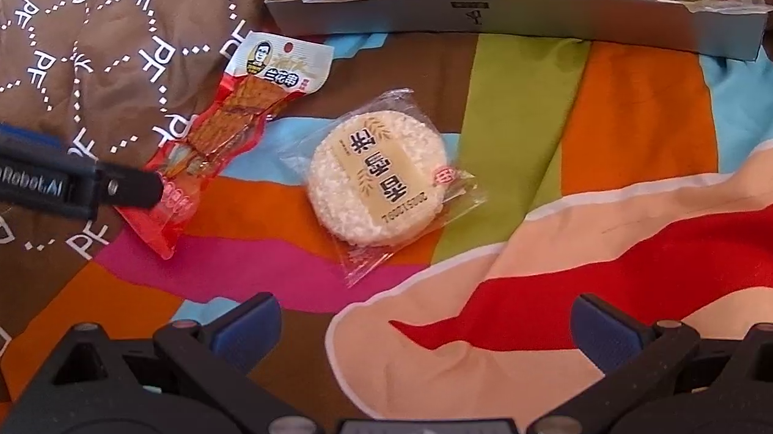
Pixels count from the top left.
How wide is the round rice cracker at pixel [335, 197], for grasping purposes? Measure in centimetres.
roughly 6.6 centimetres

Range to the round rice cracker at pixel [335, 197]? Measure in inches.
roughly 8.8 inches

